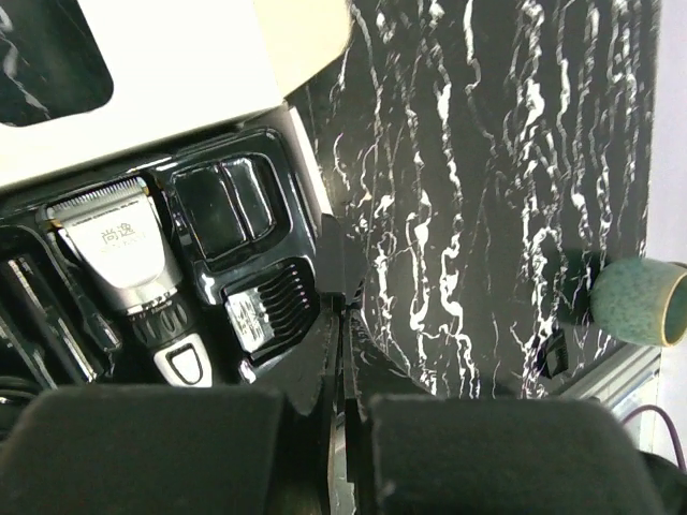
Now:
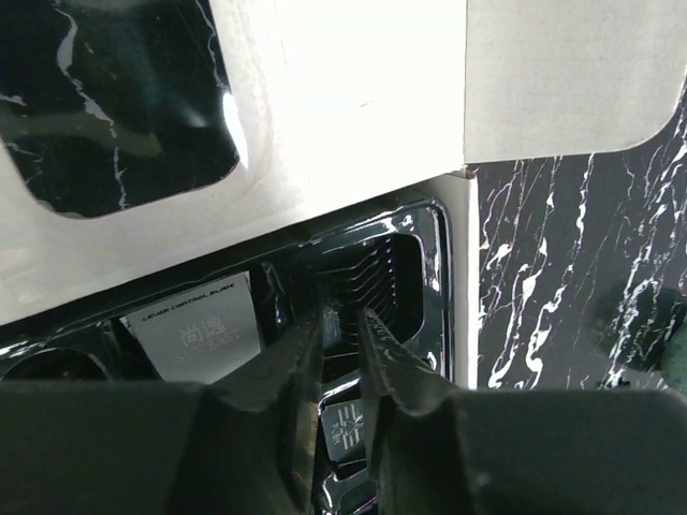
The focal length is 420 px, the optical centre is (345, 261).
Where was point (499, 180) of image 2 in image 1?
[364, 143]
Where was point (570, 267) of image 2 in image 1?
[458, 216]
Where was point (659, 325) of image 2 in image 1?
[575, 273]
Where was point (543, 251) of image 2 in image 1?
[426, 202]
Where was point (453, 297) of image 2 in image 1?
[309, 203]
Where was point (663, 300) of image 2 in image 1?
[570, 249]
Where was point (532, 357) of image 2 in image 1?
[449, 301]
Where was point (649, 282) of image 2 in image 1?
[547, 231]
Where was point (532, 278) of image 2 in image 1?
[423, 225]
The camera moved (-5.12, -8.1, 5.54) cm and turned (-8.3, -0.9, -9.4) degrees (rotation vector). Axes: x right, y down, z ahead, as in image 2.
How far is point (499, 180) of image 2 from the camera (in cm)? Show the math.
In image 1: (364, 143)
Lens distortion: small
Corrected for the turn = (364, 143) rotated by (8.3, 0.9, 9.4) degrees = (397, 80)
Parallax in x = 397 - 499 = -102 px
Pixels from centre = 397 - 345 = 52 px
Depth = (focal length * move right - pixels from centre * move ahead) / parallax = (420 * (-5.12) - 52 * 5.54) / (-102) = (-2150.4 - 288.08) / (-102) = -2438.48 / (-102) = 23.9 cm
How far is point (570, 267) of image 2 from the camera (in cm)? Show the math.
In image 1: (458, 216)
Lens distortion: small
Corrected for the turn = (458, 216) rotated by (8.3, 0.9, 9.4) degrees = (479, 173)
Parallax in y = 173 - 267 = -94 px
Pixels from centre = 173 - 261 = -88 px
Depth = (focal length * move down - pixels from centre * move ahead) / parallax = (420 * (-8.1) - (-88) * 5.54) / (-94) = (-3402 - (-487.52)) / (-94) = -2914.48 / (-94) = 31.0 cm
